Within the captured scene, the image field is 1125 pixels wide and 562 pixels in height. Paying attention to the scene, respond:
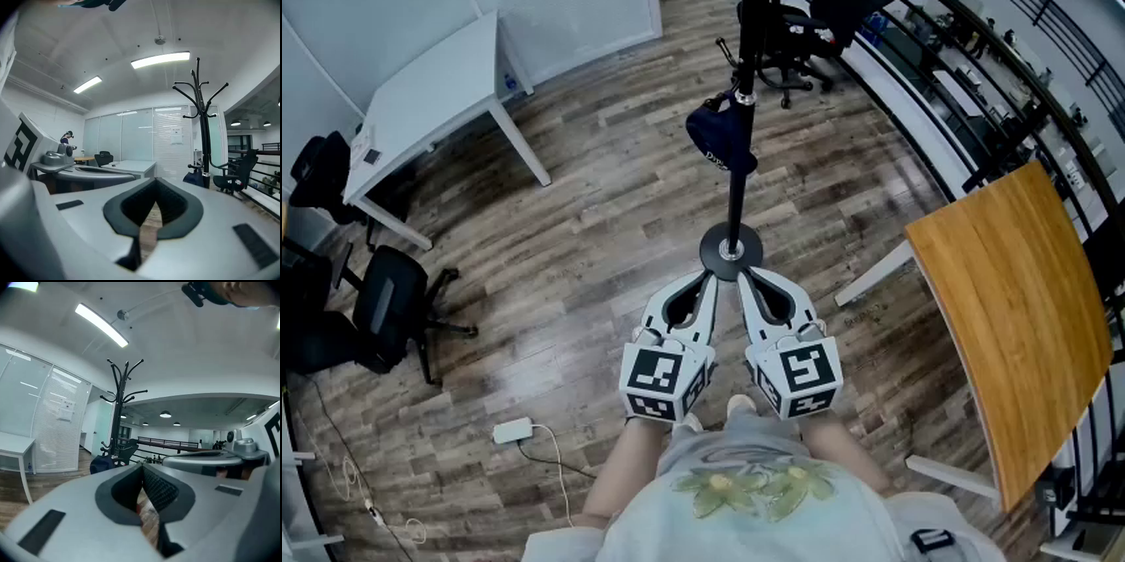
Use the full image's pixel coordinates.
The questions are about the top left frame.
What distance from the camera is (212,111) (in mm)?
1922

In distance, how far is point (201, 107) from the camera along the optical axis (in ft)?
1.31

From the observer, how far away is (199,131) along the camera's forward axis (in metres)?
3.12

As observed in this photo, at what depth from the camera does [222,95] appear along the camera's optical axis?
1.50m

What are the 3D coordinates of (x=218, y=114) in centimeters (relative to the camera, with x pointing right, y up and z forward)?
(221.9, 73.8, 163.0)

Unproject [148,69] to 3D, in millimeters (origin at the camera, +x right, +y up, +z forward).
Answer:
(192, 2163, 2063)

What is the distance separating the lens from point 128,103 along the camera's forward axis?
279.8 cm

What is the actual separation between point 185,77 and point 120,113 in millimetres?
2442

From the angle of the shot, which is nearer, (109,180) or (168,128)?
(109,180)

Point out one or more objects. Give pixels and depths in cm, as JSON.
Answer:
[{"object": "stand", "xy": [201, 110], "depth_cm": 39.9}]

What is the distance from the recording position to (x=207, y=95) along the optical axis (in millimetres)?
1744

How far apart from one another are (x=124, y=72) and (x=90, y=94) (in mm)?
1844

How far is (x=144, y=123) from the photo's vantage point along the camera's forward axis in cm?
249.0

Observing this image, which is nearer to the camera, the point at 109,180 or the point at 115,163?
the point at 109,180

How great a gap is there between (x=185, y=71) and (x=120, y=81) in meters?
2.20

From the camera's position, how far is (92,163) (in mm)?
2957

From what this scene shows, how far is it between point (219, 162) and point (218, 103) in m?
1.80
